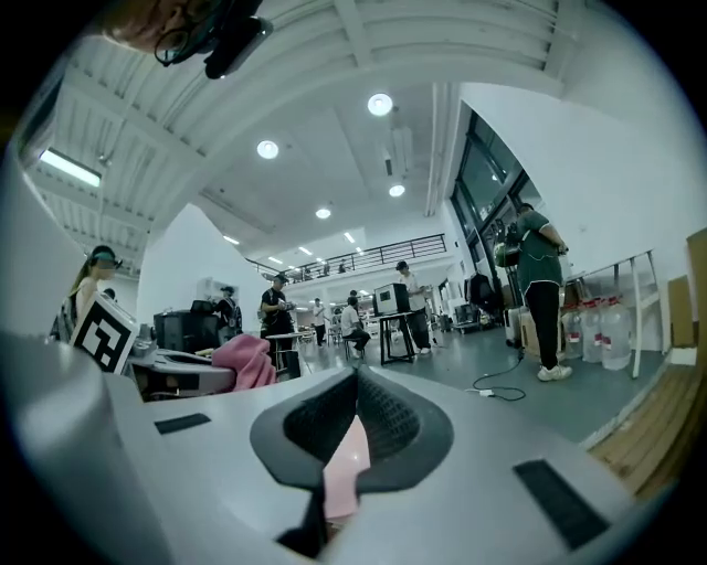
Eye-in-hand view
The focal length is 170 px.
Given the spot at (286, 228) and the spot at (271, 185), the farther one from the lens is the spot at (286, 228).
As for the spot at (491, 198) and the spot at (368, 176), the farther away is the spot at (368, 176).
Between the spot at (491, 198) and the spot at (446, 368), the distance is 4.0 m.
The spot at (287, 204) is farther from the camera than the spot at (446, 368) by 4.0 m.
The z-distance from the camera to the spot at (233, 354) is 0.2 m.
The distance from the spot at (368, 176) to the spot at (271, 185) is 3.4 m.
